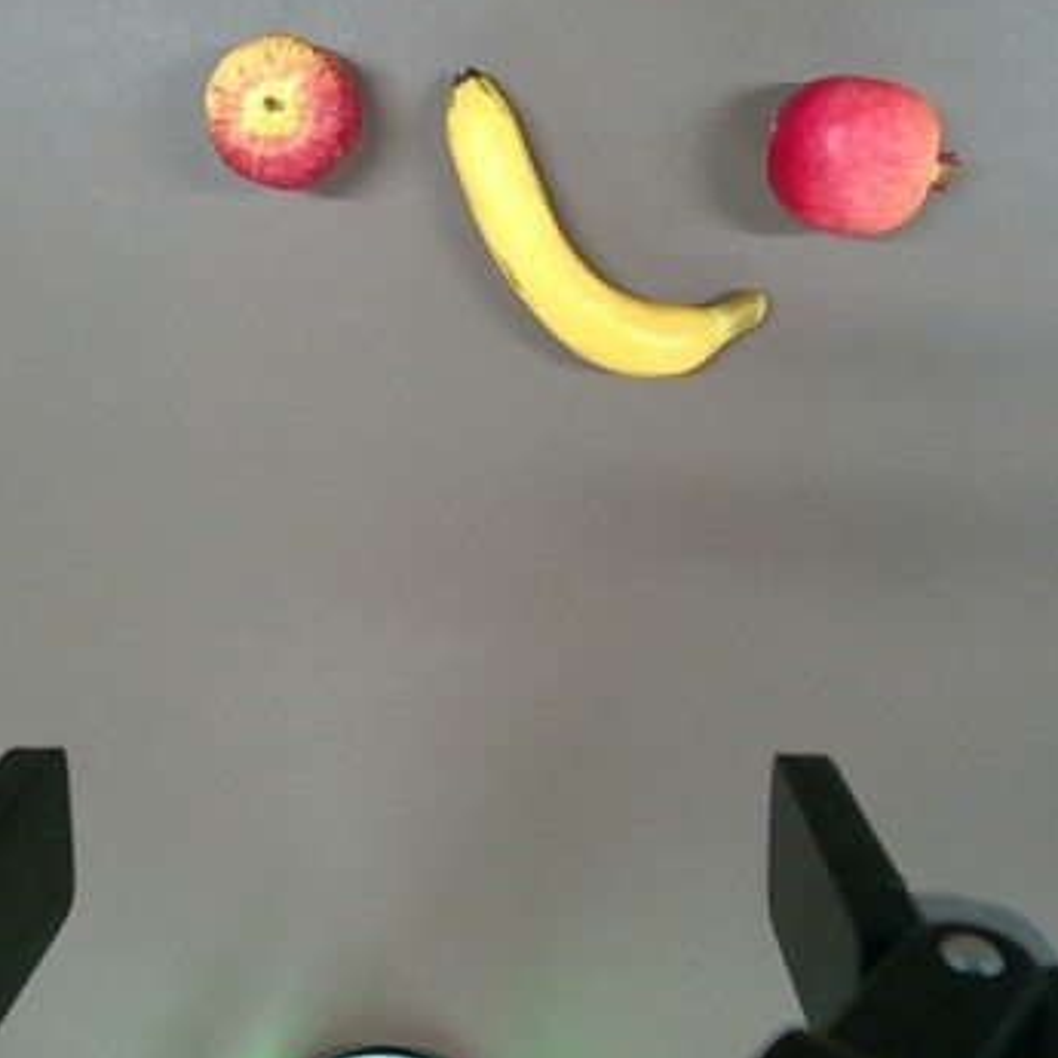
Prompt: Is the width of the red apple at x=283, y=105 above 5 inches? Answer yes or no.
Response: No

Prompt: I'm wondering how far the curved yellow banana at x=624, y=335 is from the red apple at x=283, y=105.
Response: Roughly 7.7 inches

